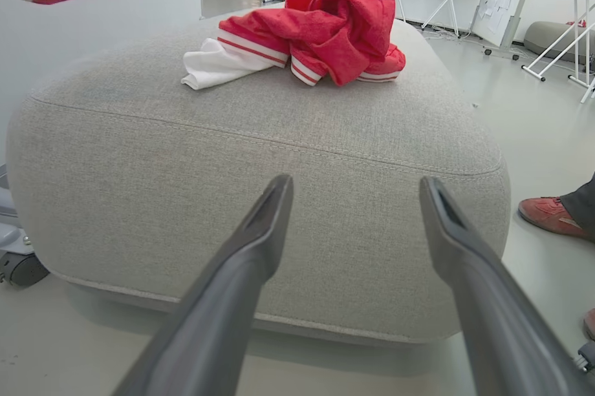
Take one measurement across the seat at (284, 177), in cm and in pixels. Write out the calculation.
Real span ≈ 51.0 cm
Opposite edges: (7, 166), (510, 187)
Span in pixels = √((510 - 7)² + (187 - 166)²) = 503 px
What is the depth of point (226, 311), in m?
0.064
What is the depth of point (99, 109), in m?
0.289
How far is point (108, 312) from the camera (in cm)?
44.5
